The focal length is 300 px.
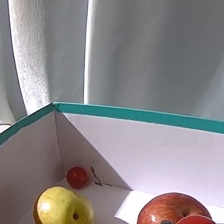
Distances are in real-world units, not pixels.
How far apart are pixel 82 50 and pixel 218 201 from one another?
1.028ft

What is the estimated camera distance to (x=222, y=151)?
0.300 meters

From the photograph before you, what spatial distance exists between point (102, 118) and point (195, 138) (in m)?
0.110

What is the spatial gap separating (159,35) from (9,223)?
0.331 meters

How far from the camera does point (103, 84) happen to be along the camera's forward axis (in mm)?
496

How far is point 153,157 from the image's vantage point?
343mm

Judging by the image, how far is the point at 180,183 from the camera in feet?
1.111

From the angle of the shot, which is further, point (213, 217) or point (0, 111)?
point (0, 111)

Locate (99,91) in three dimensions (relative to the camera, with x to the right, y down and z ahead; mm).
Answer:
(-20, -34, 503)

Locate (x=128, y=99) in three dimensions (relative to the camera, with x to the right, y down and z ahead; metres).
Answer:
(0.027, -0.021, 0.506)

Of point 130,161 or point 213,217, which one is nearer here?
point 213,217

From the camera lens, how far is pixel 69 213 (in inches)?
10.82

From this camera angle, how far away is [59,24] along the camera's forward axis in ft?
1.578

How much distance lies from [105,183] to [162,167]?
8.7 centimetres

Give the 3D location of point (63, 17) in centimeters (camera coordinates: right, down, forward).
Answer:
(-8.4, -15.1, 47.6)

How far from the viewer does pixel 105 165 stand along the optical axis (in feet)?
1.250

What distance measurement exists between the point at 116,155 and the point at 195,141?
4.05 inches

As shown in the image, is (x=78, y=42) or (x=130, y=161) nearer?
(x=130, y=161)

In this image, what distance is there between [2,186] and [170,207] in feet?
0.596

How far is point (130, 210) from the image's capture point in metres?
0.341

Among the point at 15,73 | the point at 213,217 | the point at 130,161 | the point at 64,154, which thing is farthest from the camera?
the point at 15,73

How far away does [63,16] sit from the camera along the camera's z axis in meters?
0.476

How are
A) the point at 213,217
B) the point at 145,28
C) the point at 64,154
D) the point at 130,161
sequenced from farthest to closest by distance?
1. the point at 145,28
2. the point at 64,154
3. the point at 130,161
4. the point at 213,217
